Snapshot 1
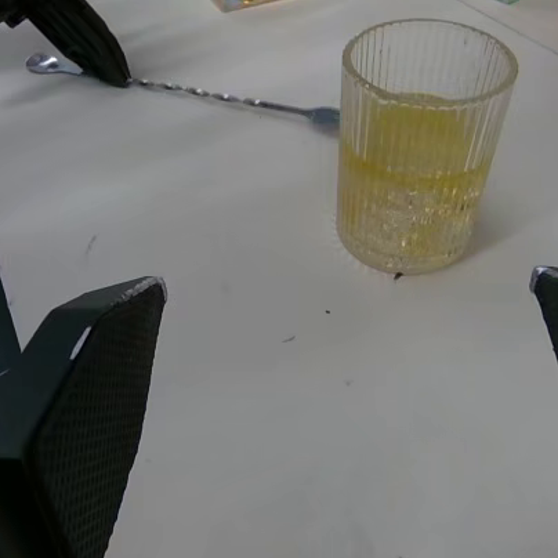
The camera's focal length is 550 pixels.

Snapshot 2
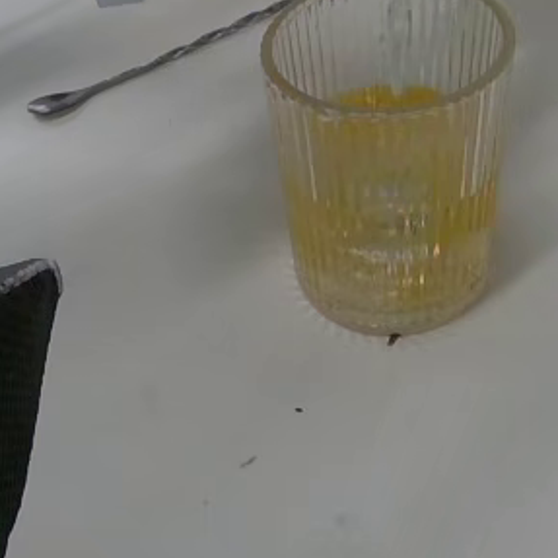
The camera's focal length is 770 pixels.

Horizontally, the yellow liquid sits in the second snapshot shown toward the right.
